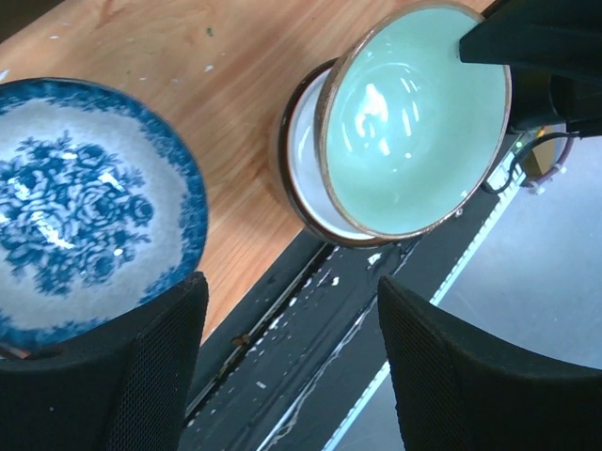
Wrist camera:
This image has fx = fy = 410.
Question: How far back from the lens is the spot at x=597, y=314? In inches, please. Number only.
Answer: 21.4

Question: Please compare the spot at x=363, y=178 and the spot at x=514, y=433 and say which is nearer to the camera.
Answer: spot at x=514, y=433

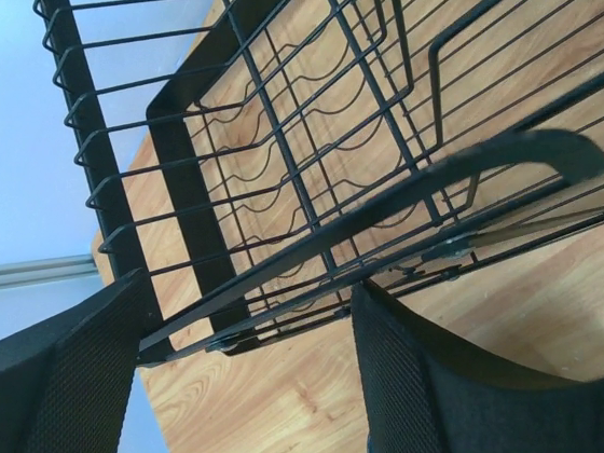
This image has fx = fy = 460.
Question: How far back from the lens is the spot at x=129, y=296? In inches, please. Number only.
Answer: 4.7

Question: Please compare the spot at x=463, y=99 and the spot at x=5, y=195 and say which is nearer to the camera.
Answer: spot at x=463, y=99

